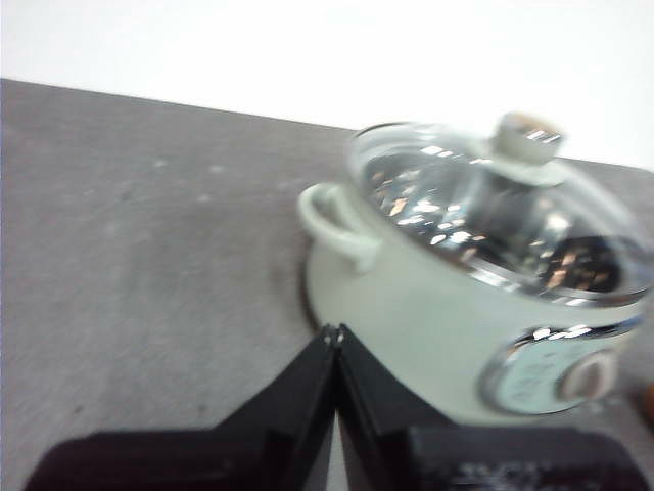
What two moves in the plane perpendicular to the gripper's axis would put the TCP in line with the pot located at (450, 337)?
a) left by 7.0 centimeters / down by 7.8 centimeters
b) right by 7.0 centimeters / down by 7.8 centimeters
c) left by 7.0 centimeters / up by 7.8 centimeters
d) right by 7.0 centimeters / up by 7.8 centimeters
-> b
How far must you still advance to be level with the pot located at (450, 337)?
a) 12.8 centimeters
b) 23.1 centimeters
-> a
